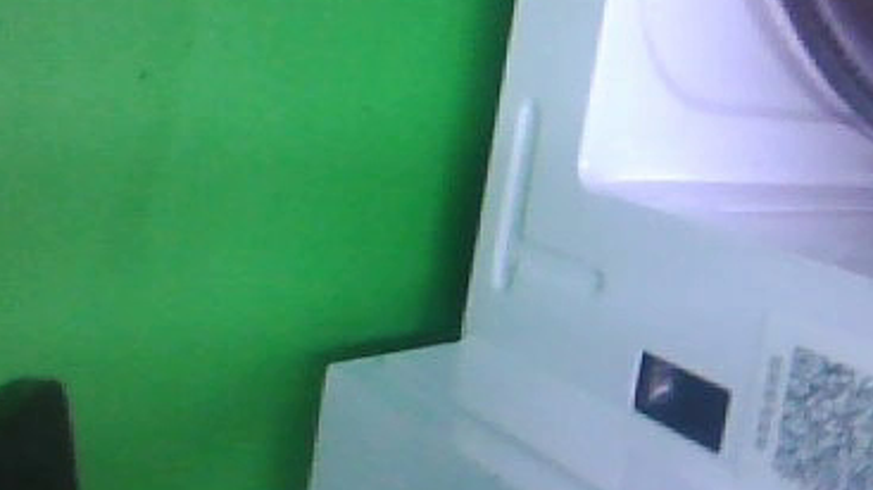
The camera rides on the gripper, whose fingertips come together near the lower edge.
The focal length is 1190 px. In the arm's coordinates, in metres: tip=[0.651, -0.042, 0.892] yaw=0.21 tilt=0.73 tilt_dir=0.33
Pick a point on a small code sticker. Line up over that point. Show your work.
Small code sticker: pixel (848, 436)
Where the gripper would land: (19, 189)
Error right in the picture ~ 0.082 m
Error up in the picture ~ -0.030 m
Picture right, in the arm's axes = (cos(yaw), sin(yaw)) = (cos(0.21), sin(0.21)) = (0.978, 0.208)
Picture up, in the arm's axes = (-sin(yaw), cos(yaw)) = (-0.208, 0.978)
Move = error right * picture right + error up * picture up = 0.082 * (0.978, 0.208) + (-0.030) * (-0.208, 0.978) = (0.086, -0.012) m
Target = tip + move = (0.651, -0.042) + (0.086, -0.012) = (0.737, -0.054) m
Distance to move = sqrt(0.086**2 + (-0.012)**2) = 0.087 m
Lined up to begin with (within 0.02 m)? 0.087 >= 0.02, so no
